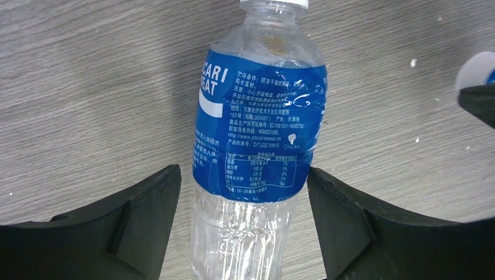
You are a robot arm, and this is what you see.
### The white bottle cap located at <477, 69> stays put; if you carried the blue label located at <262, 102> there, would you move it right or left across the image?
right

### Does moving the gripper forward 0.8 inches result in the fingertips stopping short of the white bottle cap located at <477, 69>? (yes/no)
yes

